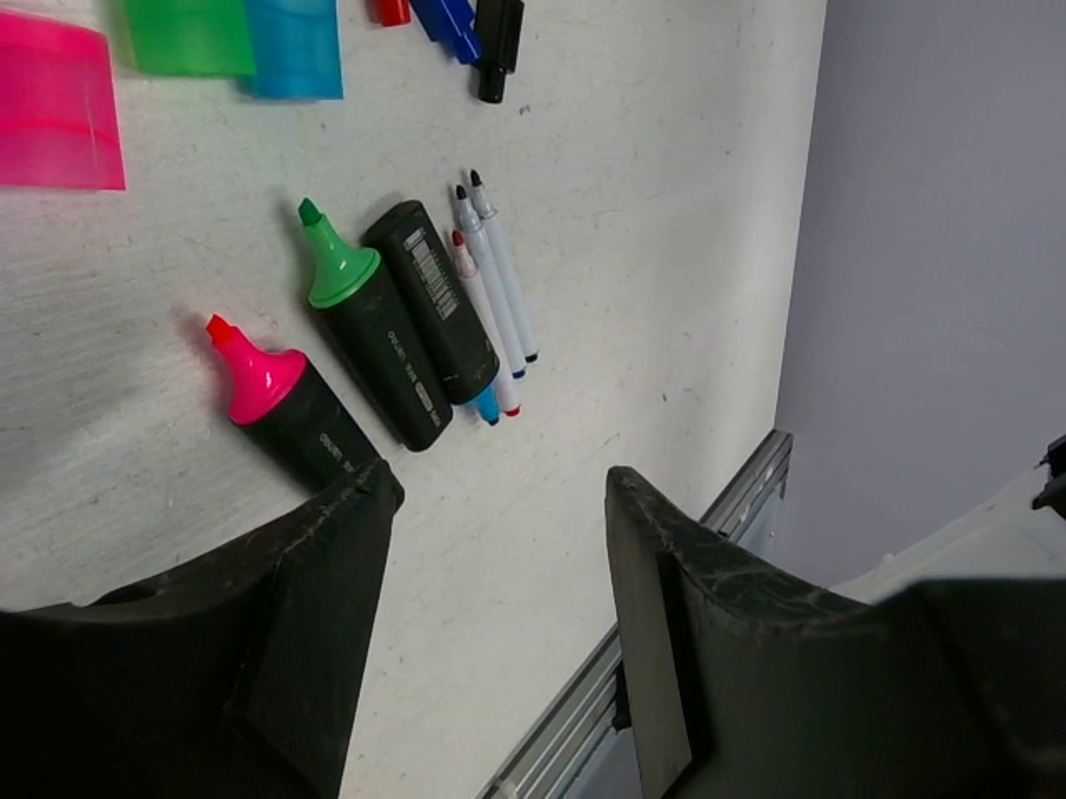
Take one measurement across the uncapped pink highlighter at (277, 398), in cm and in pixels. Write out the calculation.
Physical size ≈ 2.6 cm
Edge pixels: (241, 426), (315, 369)
Size in the image = sqrt((315 - 241)^2 + (426 - 369)^2) = 93 px
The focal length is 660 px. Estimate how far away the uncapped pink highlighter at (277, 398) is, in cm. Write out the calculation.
Depth = focal length * physical size / size in the image = 660 * 2.6 / 93 = 18.5 cm
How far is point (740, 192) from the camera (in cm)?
46.6
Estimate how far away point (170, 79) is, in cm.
15.2
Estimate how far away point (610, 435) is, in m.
0.387
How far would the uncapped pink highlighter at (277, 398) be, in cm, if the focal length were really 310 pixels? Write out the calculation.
Depth = focal length * physical size / size in the image = 310 * 2.6 / 93 = 8.7 cm
